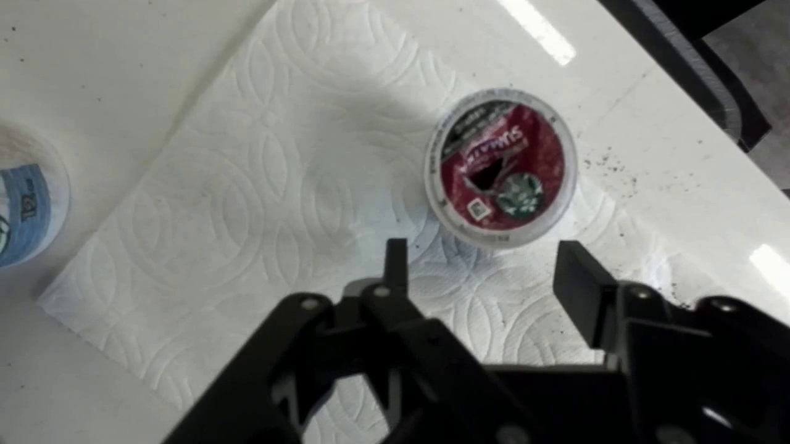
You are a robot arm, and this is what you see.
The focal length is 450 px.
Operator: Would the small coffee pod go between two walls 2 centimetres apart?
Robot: No
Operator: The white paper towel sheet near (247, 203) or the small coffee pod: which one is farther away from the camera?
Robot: The white paper towel sheet
